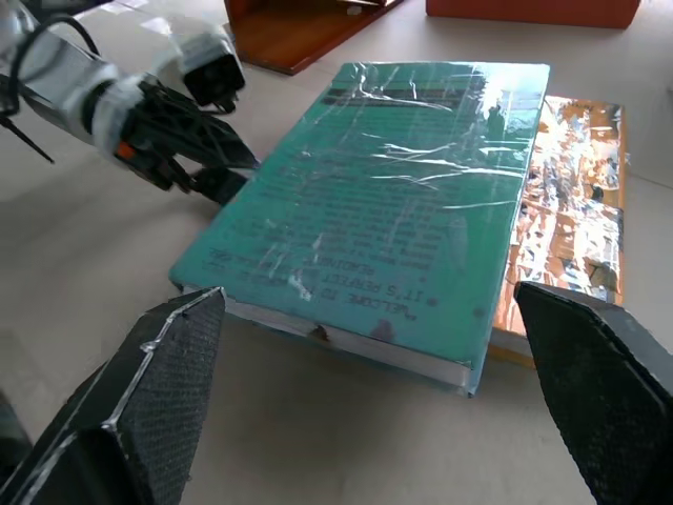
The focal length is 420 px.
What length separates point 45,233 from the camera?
1.123 feet

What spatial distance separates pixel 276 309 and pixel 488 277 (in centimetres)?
9.6

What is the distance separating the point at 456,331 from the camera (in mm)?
168

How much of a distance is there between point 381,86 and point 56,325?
0.938ft

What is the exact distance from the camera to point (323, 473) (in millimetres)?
199

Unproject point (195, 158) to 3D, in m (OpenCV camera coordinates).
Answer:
(-0.083, -0.058, 0.254)

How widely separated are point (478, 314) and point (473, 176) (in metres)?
0.088

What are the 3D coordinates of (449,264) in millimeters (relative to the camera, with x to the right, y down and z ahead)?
(54, 6, 189)

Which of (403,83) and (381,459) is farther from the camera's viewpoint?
(403,83)

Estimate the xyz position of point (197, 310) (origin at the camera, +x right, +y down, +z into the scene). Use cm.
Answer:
(-2.7, 1.2, 8.4)

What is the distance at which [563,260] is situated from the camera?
0.215 meters

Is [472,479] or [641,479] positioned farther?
[472,479]

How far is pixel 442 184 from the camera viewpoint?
0.740ft

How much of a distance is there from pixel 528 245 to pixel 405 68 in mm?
176

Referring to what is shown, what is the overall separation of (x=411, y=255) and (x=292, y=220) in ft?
0.233

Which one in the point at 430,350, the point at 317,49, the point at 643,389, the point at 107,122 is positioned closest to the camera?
the point at 643,389

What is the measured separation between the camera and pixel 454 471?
19.3cm

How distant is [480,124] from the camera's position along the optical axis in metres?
0.254

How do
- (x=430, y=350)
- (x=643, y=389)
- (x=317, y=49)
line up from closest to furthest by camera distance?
(x=643, y=389)
(x=430, y=350)
(x=317, y=49)

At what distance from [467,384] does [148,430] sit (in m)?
0.137

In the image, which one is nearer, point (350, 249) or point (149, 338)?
point (149, 338)

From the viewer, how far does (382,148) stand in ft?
0.851

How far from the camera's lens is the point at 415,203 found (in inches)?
8.68
